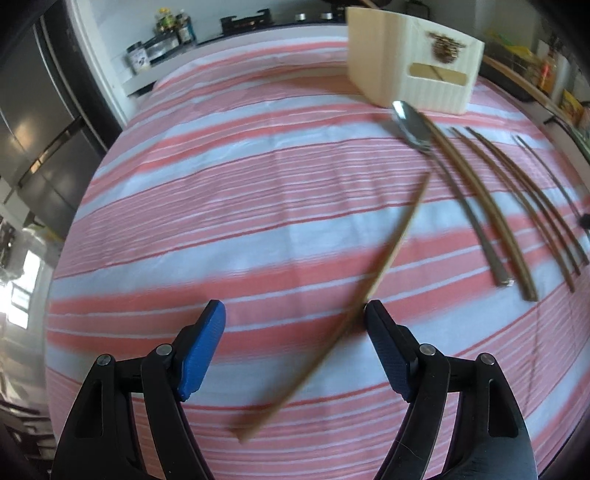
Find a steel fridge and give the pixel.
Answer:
(40,129)

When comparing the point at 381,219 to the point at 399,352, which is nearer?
the point at 399,352

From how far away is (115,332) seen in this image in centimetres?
12.2

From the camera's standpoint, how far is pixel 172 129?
244 millimetres

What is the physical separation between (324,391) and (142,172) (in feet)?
0.866

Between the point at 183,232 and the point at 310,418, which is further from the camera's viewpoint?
the point at 183,232

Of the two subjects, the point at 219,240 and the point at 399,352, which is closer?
the point at 399,352

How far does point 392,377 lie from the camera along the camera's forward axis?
73mm

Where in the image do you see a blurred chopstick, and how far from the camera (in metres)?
(387,258), 0.131 metres

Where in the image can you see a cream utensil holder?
(416, 74)

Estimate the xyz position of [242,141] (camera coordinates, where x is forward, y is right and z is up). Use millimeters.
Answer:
(204, -50, 101)

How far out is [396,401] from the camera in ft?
0.292

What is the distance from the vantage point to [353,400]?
9.3 centimetres

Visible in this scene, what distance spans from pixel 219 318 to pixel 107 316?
0.365ft

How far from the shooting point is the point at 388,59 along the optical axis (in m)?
0.164

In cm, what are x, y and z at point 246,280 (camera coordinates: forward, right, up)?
(13.4, -2.8, -2.1)

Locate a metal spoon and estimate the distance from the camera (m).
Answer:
(412, 125), 0.177 m

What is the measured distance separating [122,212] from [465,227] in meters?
0.304

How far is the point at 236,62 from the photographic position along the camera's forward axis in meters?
0.382

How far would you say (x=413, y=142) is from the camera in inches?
6.95

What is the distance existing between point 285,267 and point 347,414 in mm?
91
